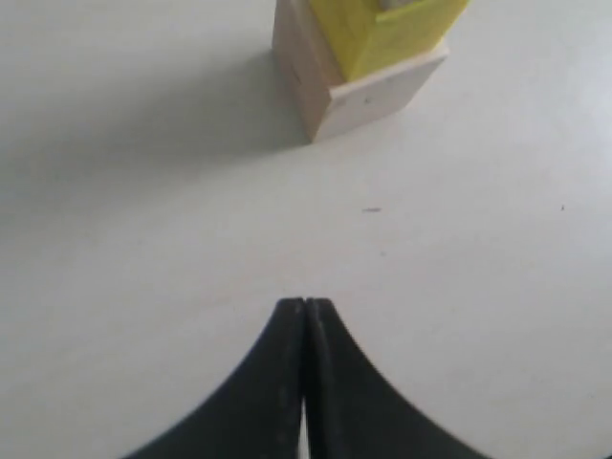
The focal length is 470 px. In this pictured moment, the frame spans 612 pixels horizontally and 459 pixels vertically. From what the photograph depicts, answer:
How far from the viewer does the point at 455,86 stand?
37.6 cm

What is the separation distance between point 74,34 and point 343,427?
365 mm

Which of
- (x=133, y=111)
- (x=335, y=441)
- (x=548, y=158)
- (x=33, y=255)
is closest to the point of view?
(x=335, y=441)

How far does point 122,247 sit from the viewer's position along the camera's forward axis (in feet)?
1.058

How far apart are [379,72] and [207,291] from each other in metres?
0.181

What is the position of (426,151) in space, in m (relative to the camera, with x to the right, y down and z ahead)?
(0.094, -0.043, 0.362)

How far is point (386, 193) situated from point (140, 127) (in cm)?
18.6

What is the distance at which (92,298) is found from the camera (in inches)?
12.34

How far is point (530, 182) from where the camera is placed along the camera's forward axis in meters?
0.367

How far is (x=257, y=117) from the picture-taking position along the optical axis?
351 millimetres

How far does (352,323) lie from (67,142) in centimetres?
23.6

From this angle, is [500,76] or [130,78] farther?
[500,76]

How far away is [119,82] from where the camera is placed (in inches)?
13.53

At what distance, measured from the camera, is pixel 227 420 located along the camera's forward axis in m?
0.066

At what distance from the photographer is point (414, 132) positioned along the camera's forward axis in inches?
14.34

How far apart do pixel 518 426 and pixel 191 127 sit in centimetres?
31.1

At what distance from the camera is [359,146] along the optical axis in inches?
14.04

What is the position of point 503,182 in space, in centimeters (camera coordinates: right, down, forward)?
(15.4, -2.0, 36.5)

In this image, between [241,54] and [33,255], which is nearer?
[33,255]

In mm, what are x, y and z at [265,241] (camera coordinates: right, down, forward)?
(-28, 24, 335)

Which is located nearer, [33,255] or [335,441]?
[335,441]

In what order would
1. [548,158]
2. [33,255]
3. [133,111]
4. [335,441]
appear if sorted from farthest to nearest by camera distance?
[548,158] → [133,111] → [33,255] → [335,441]

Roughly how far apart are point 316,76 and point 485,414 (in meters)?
0.254
